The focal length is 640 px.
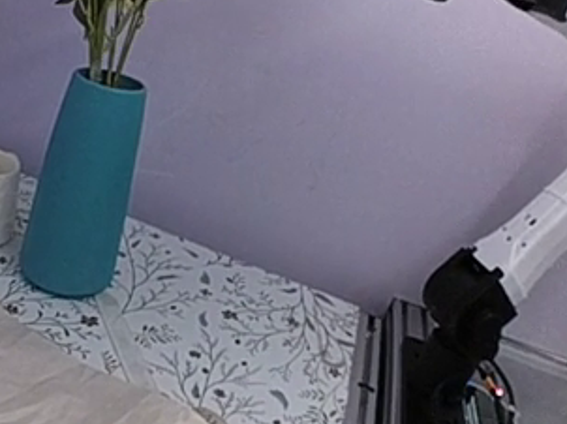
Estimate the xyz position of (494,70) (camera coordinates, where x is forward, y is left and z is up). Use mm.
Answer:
(761, -267, 173)

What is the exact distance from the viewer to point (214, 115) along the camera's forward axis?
32.74 inches

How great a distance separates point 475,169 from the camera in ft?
2.623

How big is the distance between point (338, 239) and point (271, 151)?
14.8 cm

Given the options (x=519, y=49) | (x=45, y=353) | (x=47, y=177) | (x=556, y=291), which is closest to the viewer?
(x=45, y=353)

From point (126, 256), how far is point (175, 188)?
167mm

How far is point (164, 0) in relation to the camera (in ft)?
2.612

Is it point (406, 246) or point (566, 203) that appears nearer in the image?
point (566, 203)

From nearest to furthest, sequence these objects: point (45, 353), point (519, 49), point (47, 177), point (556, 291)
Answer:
point (45, 353), point (47, 177), point (519, 49), point (556, 291)

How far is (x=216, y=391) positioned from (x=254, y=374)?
5.4cm

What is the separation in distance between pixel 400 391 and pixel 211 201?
0.372m

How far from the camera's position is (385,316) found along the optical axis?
84.4 centimetres

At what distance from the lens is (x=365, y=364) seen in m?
0.678

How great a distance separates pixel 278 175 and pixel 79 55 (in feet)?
1.067

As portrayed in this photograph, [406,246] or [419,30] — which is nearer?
[419,30]

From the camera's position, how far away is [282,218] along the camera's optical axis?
0.857 meters

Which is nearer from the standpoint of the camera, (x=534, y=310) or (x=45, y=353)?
(x=45, y=353)

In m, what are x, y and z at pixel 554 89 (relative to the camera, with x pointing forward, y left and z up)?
(0.755, -0.347, 0.150)

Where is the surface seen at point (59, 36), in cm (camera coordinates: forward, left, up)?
(83.9, 31.3, 24.9)

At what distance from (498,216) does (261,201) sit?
31.6 cm

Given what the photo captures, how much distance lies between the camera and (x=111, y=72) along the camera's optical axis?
56.3 cm

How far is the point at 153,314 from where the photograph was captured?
24.79 inches

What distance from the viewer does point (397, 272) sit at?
0.854 m
